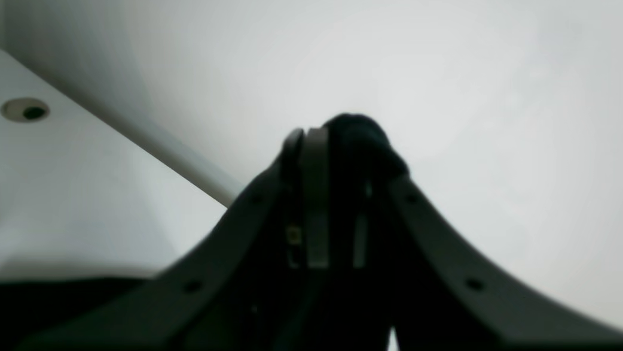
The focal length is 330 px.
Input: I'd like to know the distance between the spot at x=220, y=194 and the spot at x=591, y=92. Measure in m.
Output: 0.660 m
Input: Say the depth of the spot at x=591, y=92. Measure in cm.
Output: 37.2 cm
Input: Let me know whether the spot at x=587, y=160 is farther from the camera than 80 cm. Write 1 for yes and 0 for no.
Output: 0
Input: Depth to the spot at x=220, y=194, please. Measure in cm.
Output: 72.9 cm
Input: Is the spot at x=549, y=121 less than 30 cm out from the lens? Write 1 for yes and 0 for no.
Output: 0
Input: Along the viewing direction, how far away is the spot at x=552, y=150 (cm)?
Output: 41.5 cm
